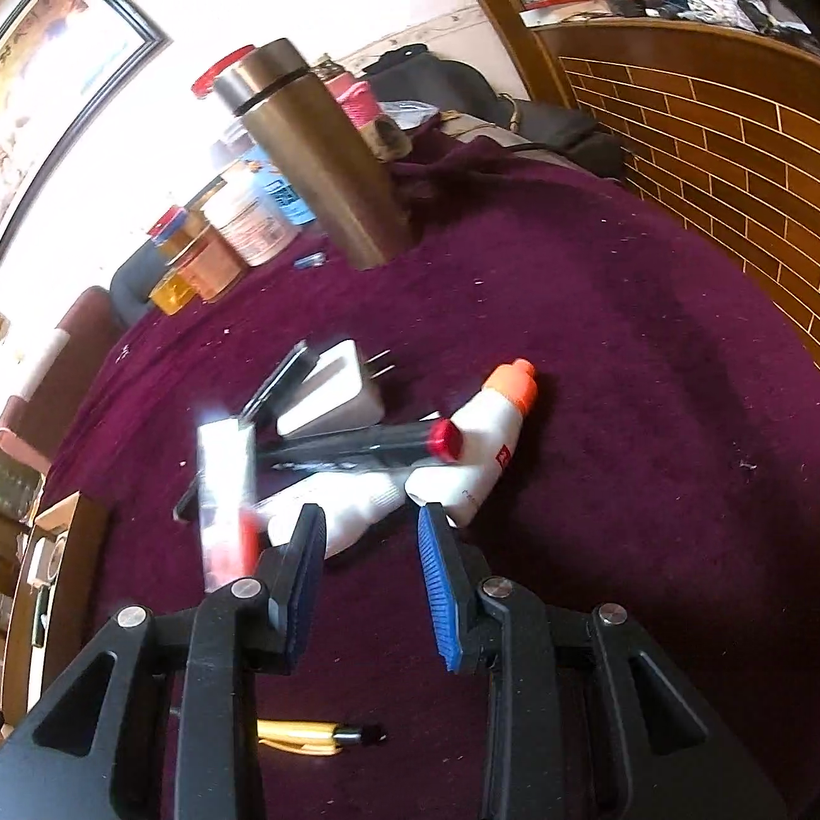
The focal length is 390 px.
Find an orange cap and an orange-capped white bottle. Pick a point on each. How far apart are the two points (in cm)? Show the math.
Orange cap: at (510, 380), depth ≈ 14.7 cm
Orange-capped white bottle: at (489, 419), depth ≈ 13.7 cm
Difference across the image ≈ 2.0 cm
Depth difference = 14.7 - 13.7 = 1.0 cm
Distance = sqrt(difference across the image^2 + depth difference^2) = sqrt(2.0^2 + 1.0^2) = 2.2 cm
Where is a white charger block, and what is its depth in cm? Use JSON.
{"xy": [339, 397], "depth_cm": 18.3}
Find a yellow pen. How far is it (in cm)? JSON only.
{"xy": [289, 735], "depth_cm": 10.9}
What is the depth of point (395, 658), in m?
0.121
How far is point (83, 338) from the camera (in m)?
1.421
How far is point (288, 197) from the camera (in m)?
0.344
